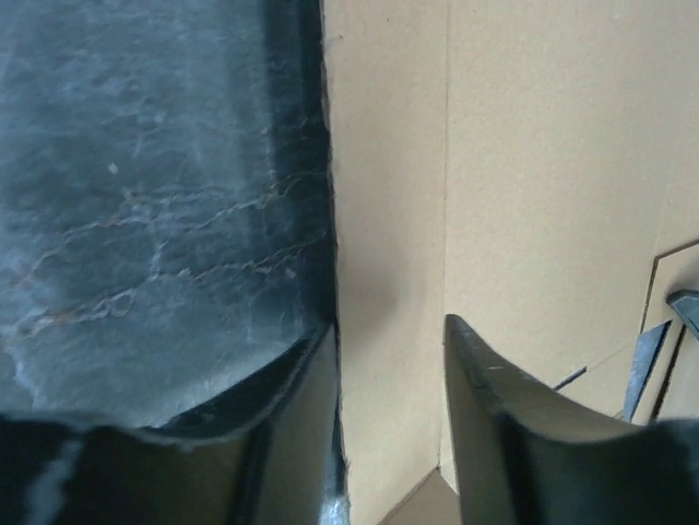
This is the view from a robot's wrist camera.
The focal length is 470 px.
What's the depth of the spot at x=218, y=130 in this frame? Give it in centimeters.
Its depth is about 12.2 cm.

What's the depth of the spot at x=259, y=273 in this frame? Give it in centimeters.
Its depth is about 14.0 cm.

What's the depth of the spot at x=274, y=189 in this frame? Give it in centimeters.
Its depth is about 13.4 cm.

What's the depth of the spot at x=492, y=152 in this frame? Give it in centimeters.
Its depth is about 17.2 cm.

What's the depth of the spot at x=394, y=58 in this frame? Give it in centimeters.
Its depth is about 13.9 cm.

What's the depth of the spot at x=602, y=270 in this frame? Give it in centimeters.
Its depth is about 24.2 cm.

